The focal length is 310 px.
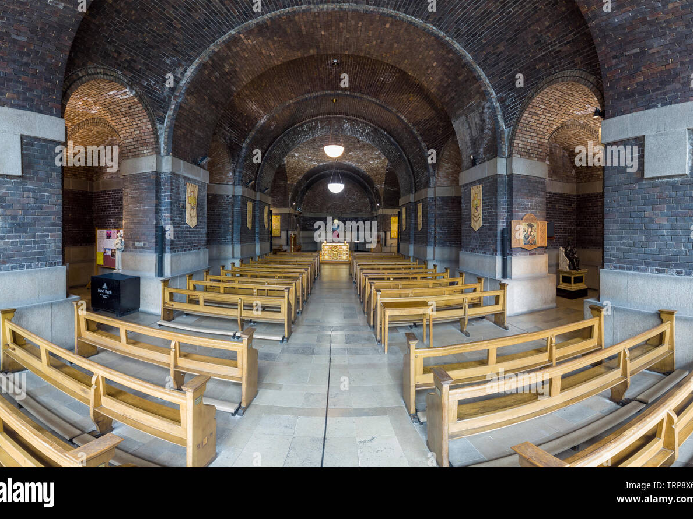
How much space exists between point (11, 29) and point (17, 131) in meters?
1.45

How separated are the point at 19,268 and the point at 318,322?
514cm

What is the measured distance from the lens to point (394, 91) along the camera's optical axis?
37.5ft

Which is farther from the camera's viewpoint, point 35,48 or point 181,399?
point 35,48

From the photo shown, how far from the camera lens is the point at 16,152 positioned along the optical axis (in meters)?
4.85

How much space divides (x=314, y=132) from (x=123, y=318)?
11506mm

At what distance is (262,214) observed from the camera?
49.3ft

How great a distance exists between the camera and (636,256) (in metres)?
5.13

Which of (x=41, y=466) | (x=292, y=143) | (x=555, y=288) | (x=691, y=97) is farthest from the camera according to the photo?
(x=292, y=143)

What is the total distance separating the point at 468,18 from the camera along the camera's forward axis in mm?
6831

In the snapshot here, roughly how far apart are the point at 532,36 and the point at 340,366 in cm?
749

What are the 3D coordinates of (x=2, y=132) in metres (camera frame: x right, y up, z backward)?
(-5.22, 1.93, -4.73)

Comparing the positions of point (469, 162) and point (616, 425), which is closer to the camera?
point (616, 425)

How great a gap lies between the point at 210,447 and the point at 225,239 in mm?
10675

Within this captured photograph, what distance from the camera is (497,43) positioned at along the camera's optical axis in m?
6.94

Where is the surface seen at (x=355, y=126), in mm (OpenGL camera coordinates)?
(422, 6296, -14853)

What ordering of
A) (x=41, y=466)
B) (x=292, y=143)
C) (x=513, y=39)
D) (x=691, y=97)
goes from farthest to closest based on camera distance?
(x=292, y=143) → (x=513, y=39) → (x=691, y=97) → (x=41, y=466)

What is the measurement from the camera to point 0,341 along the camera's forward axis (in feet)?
15.2

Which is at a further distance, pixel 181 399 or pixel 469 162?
pixel 469 162

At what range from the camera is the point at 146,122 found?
752 cm

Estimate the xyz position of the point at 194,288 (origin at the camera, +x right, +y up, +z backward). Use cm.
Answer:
(-390, -75, -804)

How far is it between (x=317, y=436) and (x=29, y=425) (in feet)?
7.09

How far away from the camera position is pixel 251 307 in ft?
22.1
